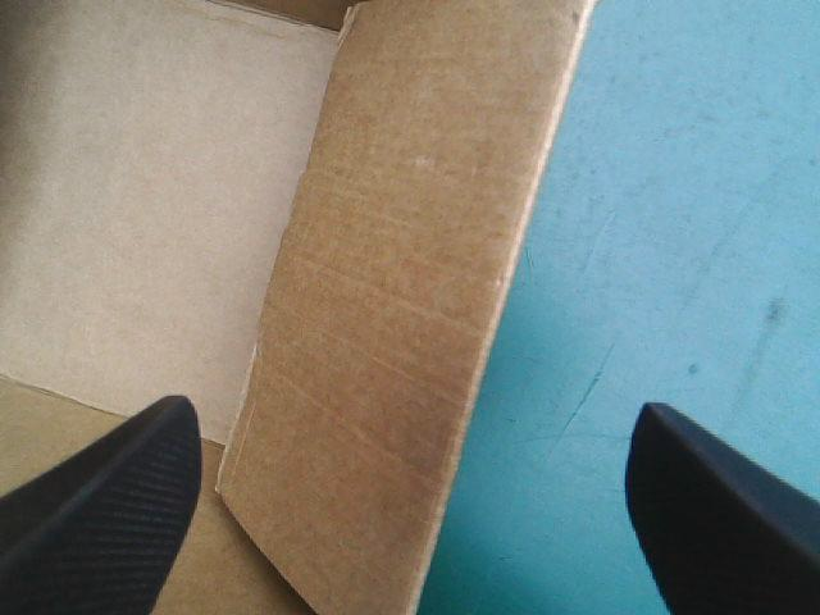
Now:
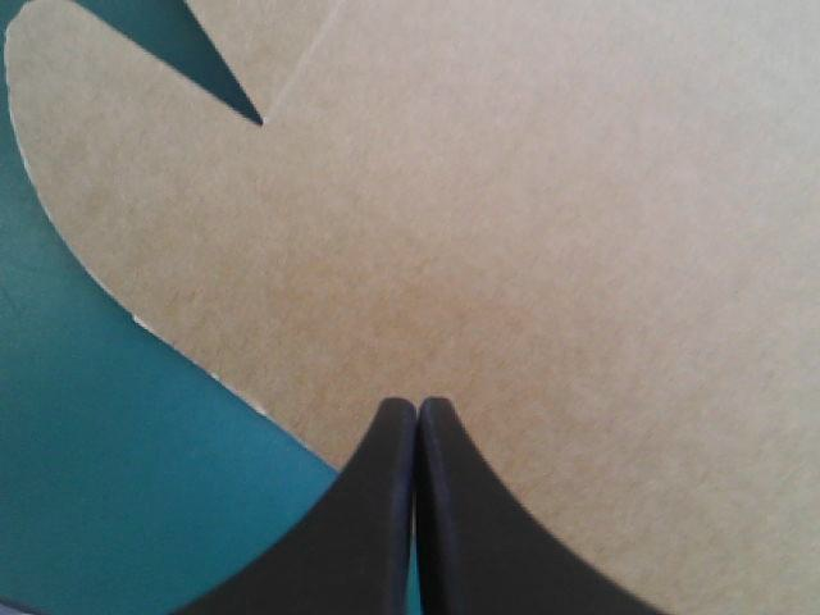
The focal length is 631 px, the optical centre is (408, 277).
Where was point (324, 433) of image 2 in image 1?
out of view
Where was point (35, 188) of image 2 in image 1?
out of view
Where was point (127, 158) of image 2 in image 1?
out of view
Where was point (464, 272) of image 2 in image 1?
out of view
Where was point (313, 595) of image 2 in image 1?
on the gripper
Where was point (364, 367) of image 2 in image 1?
out of view
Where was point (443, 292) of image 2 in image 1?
out of view
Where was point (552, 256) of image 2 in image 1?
out of view
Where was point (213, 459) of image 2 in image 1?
out of view
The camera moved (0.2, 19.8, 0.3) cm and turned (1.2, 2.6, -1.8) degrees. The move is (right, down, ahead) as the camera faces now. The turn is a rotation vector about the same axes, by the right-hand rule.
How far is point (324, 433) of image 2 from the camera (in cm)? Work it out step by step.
In image 1: out of view, so can't triangulate
Depth by eye ≈ 25.3 cm
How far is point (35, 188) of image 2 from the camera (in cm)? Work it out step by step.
In image 1: out of view, so can't triangulate
Depth by eye ≈ 25.9 cm
